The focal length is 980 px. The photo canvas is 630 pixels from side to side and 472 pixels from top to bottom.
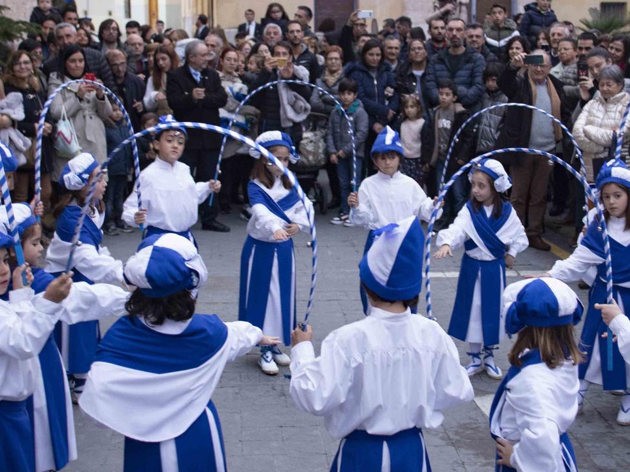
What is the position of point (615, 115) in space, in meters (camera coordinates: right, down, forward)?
(3.04, -1.21, 9.75)

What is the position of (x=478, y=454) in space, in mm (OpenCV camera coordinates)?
(985, 1313, 5989)

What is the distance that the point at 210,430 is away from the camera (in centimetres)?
425

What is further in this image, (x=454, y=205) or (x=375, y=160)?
(x=454, y=205)

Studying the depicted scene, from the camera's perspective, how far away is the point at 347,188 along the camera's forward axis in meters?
12.9

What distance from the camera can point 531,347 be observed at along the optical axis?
4.01 meters

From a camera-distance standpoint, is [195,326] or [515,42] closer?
[195,326]

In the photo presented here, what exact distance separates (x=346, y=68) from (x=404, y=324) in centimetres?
897

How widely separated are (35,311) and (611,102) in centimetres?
708

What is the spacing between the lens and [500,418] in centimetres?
416

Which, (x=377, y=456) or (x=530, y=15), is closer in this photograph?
(x=377, y=456)

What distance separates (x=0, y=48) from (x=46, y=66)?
56.7 inches

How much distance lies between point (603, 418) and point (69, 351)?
11.7ft

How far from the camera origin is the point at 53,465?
5208 millimetres

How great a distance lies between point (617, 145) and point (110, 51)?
7.01m

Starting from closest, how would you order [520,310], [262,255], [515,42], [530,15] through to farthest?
[520,310], [262,255], [515,42], [530,15]

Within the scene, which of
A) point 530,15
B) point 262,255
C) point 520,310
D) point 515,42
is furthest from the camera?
point 530,15

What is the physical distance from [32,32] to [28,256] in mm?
5975

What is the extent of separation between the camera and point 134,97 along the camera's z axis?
1266 centimetres

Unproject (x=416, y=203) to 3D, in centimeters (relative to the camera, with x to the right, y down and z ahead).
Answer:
(81, -26, 781)

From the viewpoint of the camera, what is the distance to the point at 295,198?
767 cm

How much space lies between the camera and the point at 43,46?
1300 centimetres

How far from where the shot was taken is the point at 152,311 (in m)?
4.11
